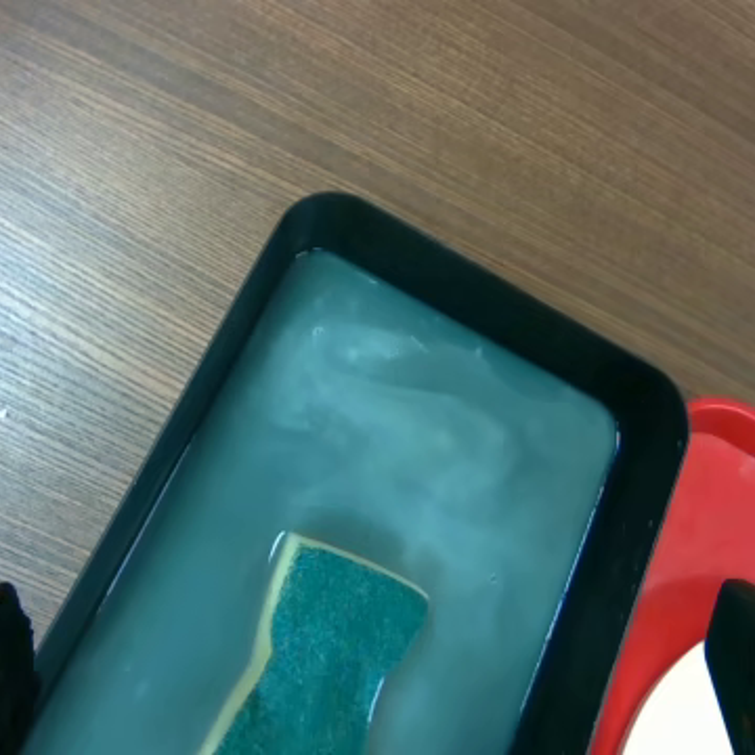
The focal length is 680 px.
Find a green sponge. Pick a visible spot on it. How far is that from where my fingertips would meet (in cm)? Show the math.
Where the fingertips would meet: pixel (363, 620), depth ≈ 9.5 cm
Green sponge: pixel (342, 609), depth ≈ 24.3 cm
Ahead = object depth − fingertip depth = 24.3 − 9.5 = 14.8 cm
Right of the fingertips ≈ -0.9 cm
Down from the fingertips ≈ 4.8 cm
Straight-line distance = √(ahead² + right² + down²) = √(14.8² + (-0.9)² + 4.8²) = 15.6 cm
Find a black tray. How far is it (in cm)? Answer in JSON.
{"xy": [334, 223], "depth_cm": 27.5}
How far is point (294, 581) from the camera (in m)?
0.24
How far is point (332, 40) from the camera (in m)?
0.33
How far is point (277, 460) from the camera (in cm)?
27.6
